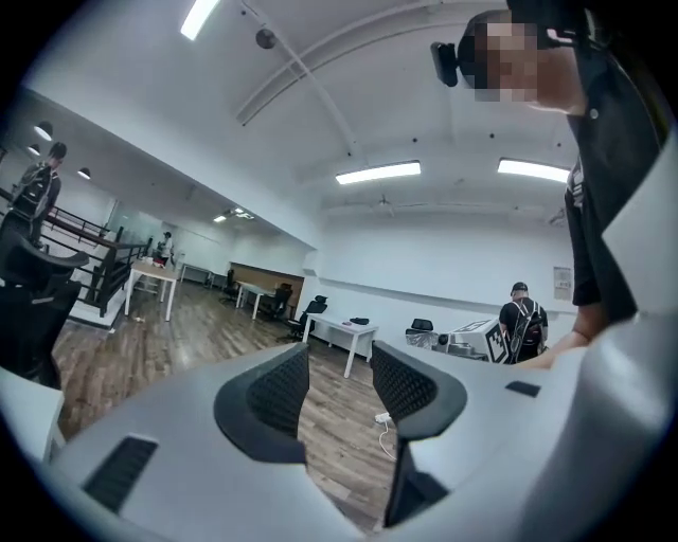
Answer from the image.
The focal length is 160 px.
Query: Can you tell if the spot at x=211, y=329 is more than 4 m away from the camera? Reply YES or NO.
Result: NO
Query: I want to know how far the spot at x=283, y=196 is from the camera. (Unit: m) Digits only.
Result: 2.88
Query: Depth ordering question: the spot at x=321, y=372 in front of the spot at x=242, y=232 relative to the camera? Reply YES or NO.
Result: YES
Query: How far does the camera sit from the spot at x=211, y=286, in m? Digits only.
Result: 5.32
Query: Give me the depth of the spot at x=338, y=360. (Unit: m) Digits only.
Result: 2.62
Query: What's the spatial distance between the spot at x=338, y=360 and the spot at x=397, y=168, in m? Digits only.
Result: 3.14
Query: camera to the spot at x=397, y=168 distance pls
(Unit: m) Digits only.
Result: 1.76
